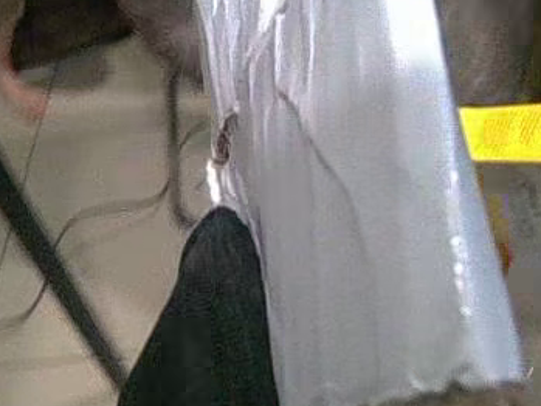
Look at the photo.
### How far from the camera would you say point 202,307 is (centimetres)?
6.8

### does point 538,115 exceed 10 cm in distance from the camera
Yes

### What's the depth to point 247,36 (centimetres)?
9.9

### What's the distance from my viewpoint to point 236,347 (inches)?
2.5

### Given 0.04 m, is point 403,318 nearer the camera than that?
No

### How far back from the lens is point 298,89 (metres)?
0.067

